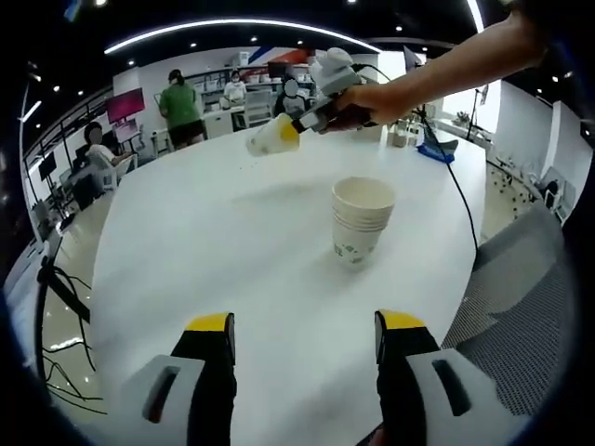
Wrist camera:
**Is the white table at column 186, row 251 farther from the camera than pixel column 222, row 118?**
No

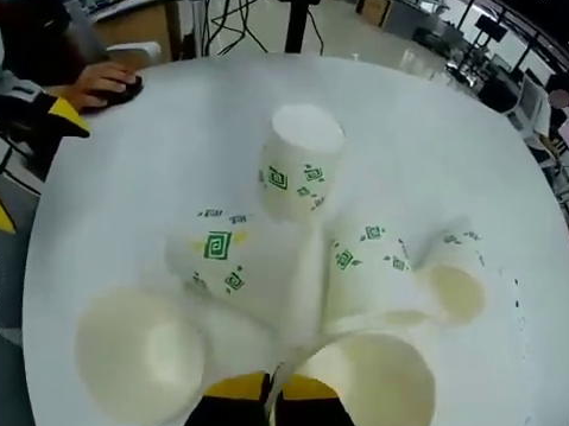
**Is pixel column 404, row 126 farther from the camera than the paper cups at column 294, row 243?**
Yes

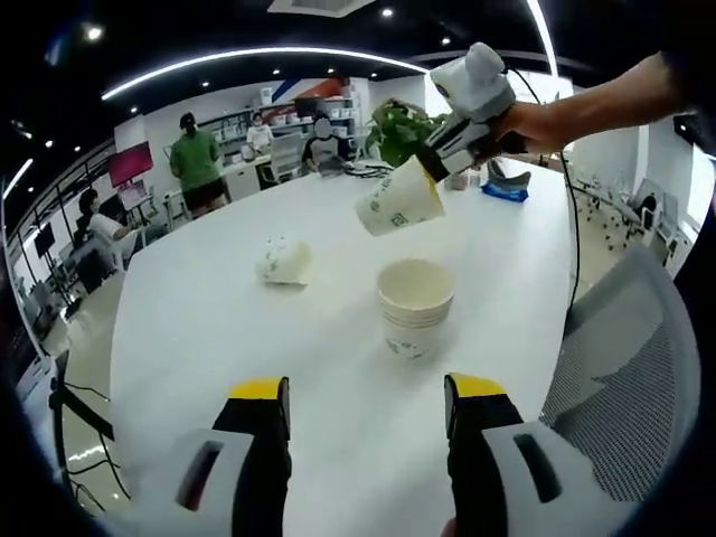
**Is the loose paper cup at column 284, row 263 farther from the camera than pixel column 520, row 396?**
Yes

